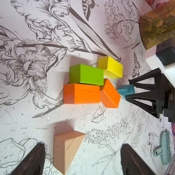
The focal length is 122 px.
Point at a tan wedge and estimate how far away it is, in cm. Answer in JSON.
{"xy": [66, 150], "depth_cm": 16.5}
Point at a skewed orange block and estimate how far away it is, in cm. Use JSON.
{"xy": [110, 93], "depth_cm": 24.5}
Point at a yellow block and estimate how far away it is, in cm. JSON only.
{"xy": [110, 67], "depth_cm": 25.8}
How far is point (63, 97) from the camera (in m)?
0.204
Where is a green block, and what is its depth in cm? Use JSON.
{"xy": [86, 74], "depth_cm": 20.5}
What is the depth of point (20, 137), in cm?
15.4
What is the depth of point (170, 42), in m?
0.198
